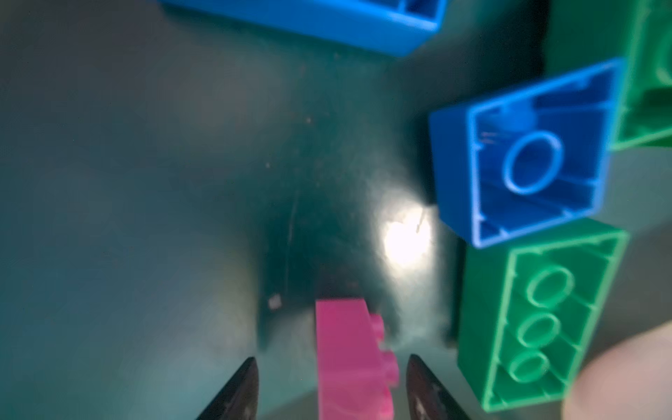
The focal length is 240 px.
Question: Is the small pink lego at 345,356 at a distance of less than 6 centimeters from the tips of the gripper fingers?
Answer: yes

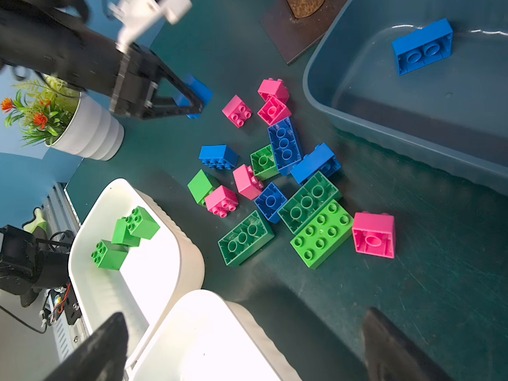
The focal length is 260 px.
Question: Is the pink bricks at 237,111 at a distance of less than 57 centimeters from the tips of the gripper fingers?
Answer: yes

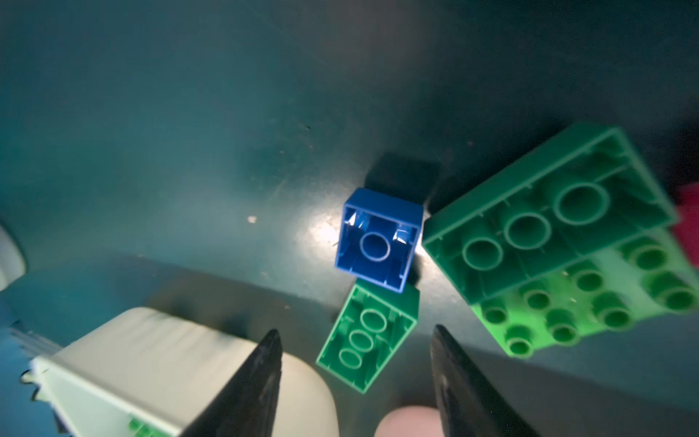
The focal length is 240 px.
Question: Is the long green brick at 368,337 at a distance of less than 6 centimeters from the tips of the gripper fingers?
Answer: yes

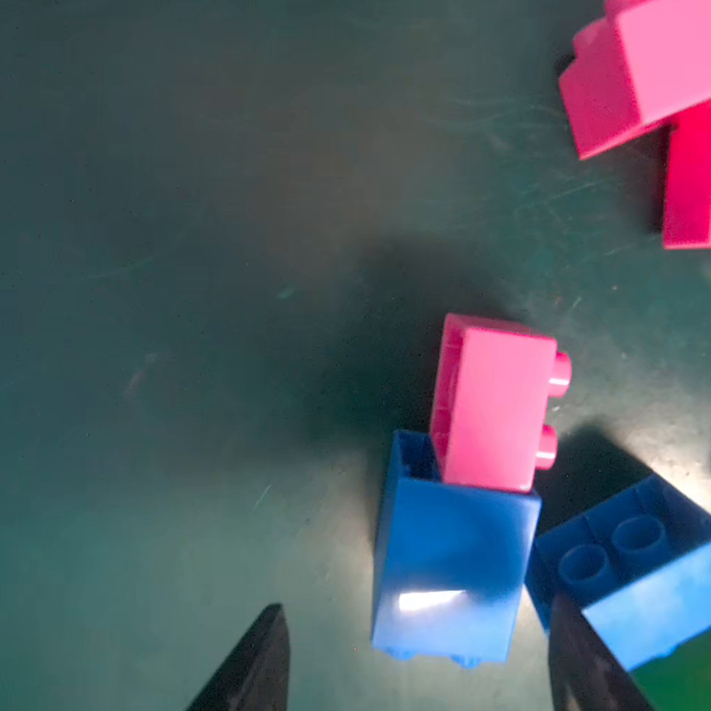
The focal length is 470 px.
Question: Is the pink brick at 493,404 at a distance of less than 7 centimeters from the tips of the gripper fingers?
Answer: yes

